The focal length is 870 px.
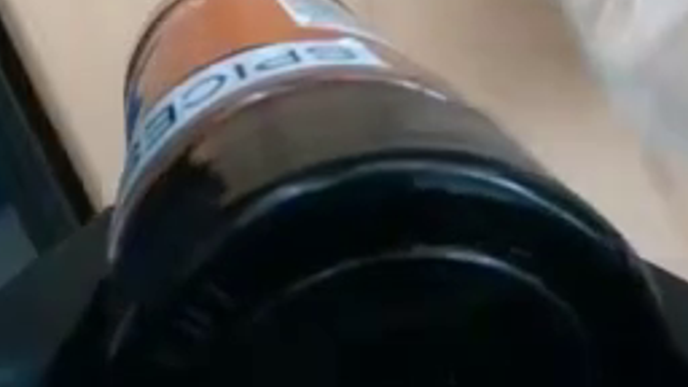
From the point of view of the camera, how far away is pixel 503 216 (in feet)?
0.22

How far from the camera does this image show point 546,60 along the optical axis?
27.3 centimetres

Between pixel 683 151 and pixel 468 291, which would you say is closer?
pixel 468 291

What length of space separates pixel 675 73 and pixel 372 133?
224 millimetres

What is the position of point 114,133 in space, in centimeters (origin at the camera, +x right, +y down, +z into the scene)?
(-8.1, -2.1, 29.7)

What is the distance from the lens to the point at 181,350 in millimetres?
67

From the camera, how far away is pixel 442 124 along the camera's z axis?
7.2 centimetres

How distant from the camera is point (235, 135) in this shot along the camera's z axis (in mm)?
76

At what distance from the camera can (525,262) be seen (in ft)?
0.23

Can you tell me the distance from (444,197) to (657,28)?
224 millimetres

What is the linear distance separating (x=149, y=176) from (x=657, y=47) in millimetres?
222

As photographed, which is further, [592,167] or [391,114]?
[592,167]

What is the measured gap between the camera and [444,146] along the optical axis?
0.221 ft

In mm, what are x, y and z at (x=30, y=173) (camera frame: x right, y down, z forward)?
(-111, -7, 298)

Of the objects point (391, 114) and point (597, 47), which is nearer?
point (391, 114)

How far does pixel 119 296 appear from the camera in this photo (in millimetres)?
72

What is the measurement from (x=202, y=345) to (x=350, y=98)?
2.5 centimetres
